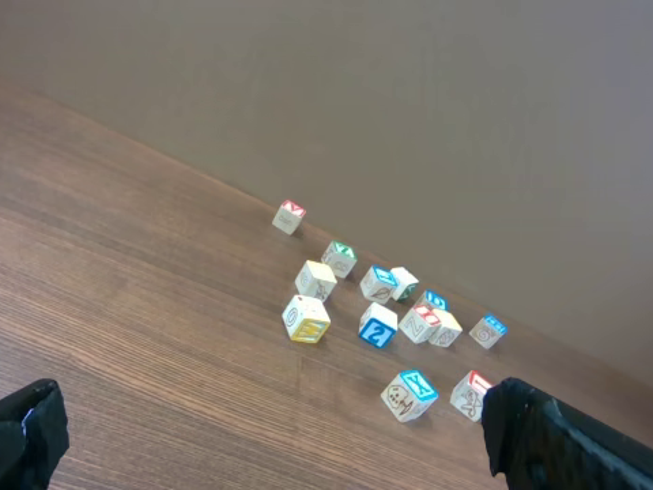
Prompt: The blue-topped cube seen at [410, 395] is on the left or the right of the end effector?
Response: Right!

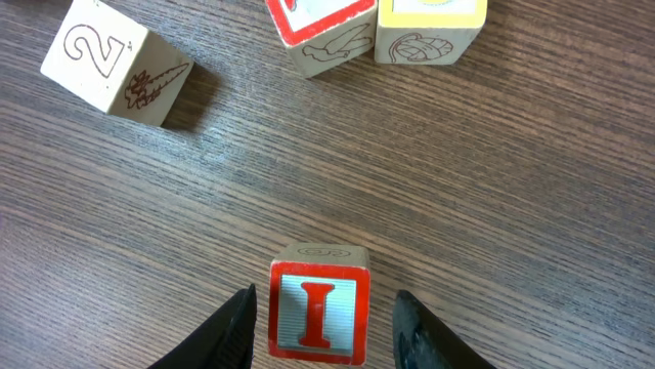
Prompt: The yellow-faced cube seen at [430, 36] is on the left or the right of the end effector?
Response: Right!

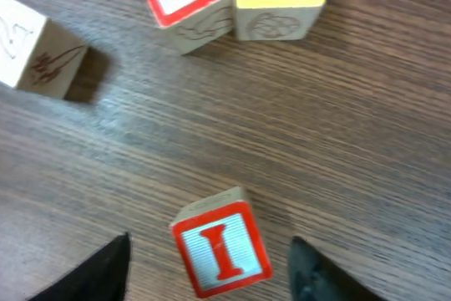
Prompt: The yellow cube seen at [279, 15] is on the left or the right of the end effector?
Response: Right!

